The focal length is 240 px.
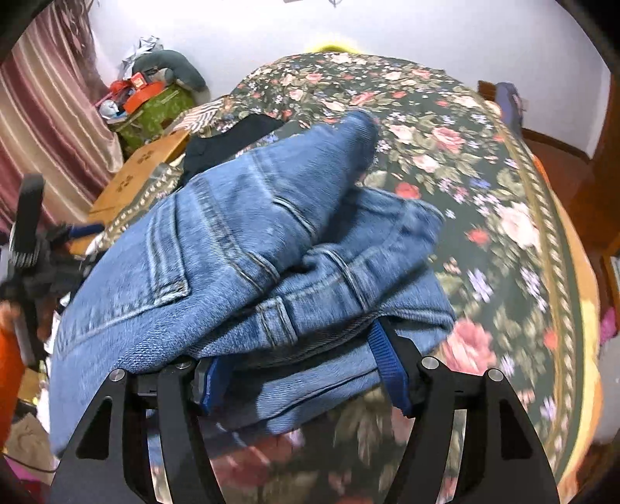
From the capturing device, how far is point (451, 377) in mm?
62

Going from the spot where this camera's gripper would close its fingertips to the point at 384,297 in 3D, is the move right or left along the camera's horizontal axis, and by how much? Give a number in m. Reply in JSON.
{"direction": "right", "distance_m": 0.035}

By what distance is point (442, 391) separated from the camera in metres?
0.057

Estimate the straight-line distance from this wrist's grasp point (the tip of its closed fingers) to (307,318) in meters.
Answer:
0.044

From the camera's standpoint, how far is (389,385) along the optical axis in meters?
0.075

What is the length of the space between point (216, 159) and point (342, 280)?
40.2 cm

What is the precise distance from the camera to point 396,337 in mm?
87

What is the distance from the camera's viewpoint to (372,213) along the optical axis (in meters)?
0.120

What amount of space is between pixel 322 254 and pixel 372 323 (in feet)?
0.130

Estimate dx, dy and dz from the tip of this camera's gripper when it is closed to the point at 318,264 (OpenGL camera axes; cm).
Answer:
(0.5, 3.4, 3.4)

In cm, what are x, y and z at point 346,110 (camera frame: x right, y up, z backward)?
(7.6, 26.3, -36.5)

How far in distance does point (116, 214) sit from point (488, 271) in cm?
76.2

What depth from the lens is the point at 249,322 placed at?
0.273ft

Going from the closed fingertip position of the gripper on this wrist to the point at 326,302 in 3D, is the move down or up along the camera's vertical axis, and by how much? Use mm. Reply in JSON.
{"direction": "up", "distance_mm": 20}

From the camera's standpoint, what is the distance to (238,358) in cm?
8.9

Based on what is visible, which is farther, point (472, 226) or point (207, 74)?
point (207, 74)

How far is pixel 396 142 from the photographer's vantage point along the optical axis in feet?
0.888

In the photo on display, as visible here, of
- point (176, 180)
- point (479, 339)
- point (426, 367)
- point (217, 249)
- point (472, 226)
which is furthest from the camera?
point (176, 180)

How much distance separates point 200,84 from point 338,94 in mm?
1361

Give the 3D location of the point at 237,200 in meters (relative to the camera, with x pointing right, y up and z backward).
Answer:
(-0.028, 0.025, -0.098)

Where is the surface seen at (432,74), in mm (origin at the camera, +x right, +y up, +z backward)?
(285, 406, -354)

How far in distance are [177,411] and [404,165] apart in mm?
294

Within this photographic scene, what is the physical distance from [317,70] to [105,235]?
0.600m

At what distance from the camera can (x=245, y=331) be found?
82 millimetres

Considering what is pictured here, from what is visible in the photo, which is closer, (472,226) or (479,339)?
(479,339)

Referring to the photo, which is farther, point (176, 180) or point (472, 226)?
point (176, 180)

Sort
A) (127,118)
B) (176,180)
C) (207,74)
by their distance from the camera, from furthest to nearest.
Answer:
(207,74) > (127,118) > (176,180)
